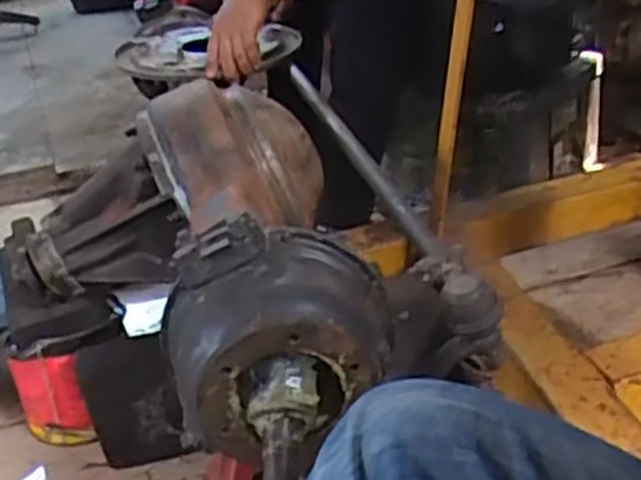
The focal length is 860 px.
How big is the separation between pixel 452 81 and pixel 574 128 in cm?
65.5

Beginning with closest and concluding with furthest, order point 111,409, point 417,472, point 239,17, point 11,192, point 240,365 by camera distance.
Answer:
point 417,472 < point 240,365 < point 111,409 < point 239,17 < point 11,192

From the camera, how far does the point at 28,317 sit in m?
1.08

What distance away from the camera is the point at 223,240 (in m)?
0.66

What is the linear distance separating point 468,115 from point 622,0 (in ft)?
1.37

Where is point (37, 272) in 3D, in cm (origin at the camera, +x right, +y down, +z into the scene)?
(-33.7, 3.9, 104.8)

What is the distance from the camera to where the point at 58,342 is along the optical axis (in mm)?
1071

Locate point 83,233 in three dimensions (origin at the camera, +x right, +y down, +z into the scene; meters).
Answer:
(-0.274, -0.007, 1.012)

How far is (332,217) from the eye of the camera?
57.22 inches

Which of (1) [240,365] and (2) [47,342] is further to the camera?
(2) [47,342]

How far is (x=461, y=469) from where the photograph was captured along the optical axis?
0.49 meters

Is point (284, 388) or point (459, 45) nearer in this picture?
point (284, 388)

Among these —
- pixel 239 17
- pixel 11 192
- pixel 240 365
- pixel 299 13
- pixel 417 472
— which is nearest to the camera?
pixel 417 472

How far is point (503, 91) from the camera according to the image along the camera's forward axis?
1.48 metres

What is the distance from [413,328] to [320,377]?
42.0cm

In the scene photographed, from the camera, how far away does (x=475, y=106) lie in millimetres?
1464

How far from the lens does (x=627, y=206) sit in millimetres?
1300

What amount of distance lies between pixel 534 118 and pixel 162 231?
831 millimetres

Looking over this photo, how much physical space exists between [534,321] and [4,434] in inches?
27.68

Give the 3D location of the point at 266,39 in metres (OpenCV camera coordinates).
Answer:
(-0.086, -0.327, 1.417)

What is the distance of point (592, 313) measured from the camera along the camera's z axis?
128.8 cm

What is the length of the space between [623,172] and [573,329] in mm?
250

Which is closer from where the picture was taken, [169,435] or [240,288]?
[240,288]
